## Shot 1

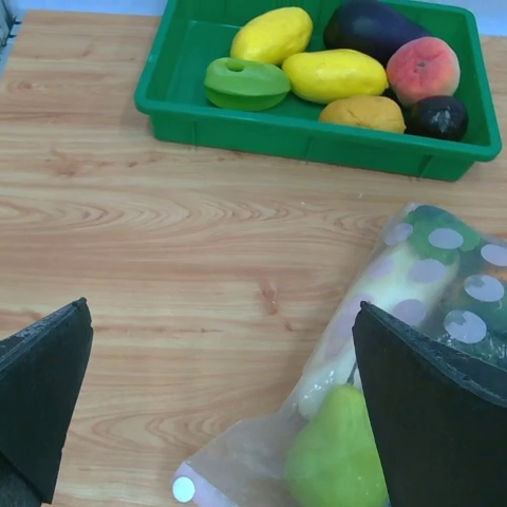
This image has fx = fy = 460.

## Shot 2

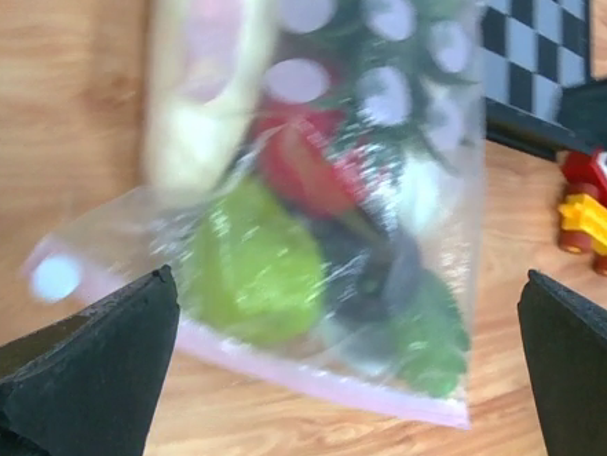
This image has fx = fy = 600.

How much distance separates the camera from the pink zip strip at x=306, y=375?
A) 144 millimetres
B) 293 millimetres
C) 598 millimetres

B)

